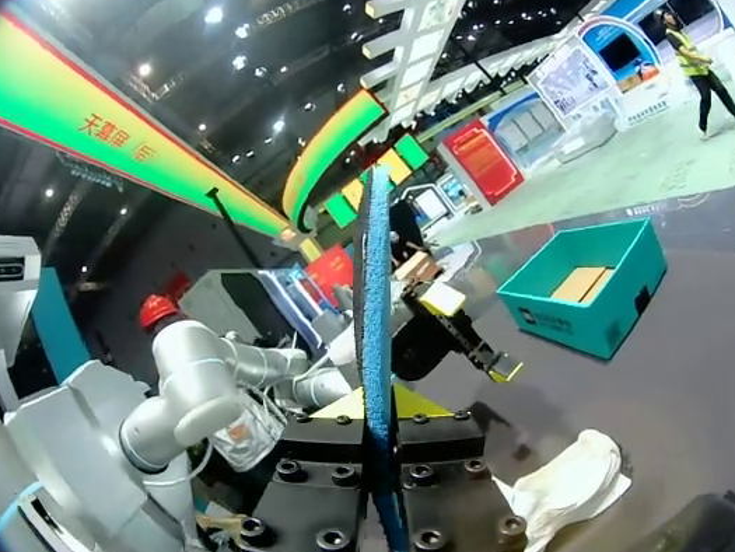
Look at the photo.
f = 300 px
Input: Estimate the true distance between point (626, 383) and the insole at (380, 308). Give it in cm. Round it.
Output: ~53 centimetres
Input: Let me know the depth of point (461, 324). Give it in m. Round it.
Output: ~0.32 metres
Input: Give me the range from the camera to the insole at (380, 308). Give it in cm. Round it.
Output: ~9 centimetres
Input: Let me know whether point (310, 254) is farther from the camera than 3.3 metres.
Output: yep
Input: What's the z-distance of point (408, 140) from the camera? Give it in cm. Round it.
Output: ~769 centimetres
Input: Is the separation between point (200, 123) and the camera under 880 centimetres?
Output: yep
